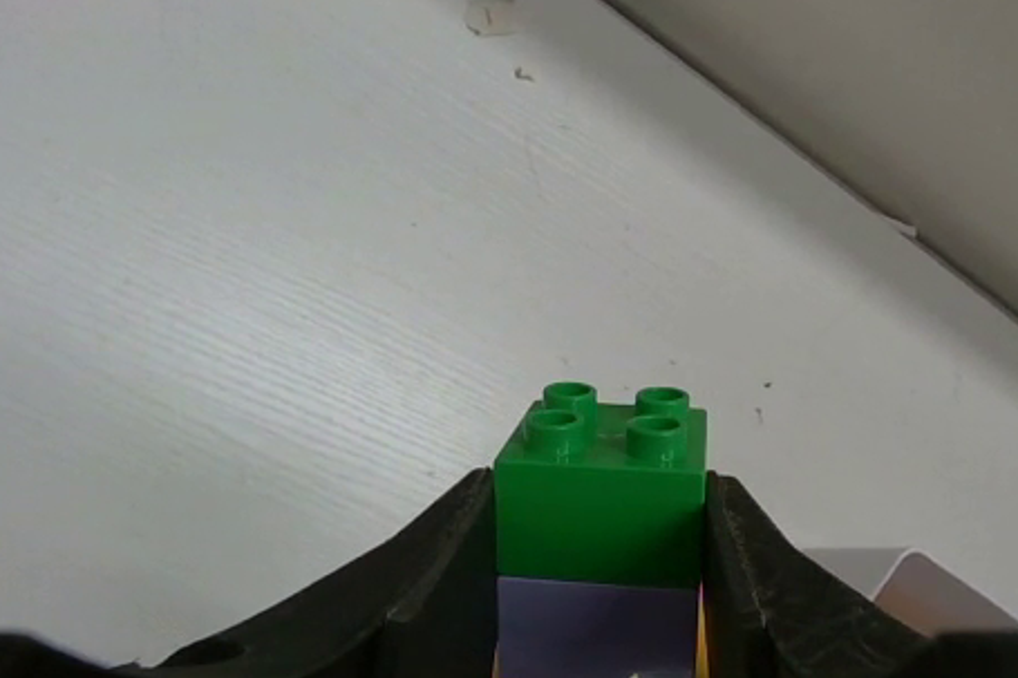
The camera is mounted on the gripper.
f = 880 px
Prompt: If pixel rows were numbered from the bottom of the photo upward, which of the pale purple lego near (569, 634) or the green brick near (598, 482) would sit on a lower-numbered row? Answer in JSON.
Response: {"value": "the pale purple lego"}

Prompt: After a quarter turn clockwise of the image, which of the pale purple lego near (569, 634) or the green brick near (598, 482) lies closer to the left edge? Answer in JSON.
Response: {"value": "the pale purple lego"}

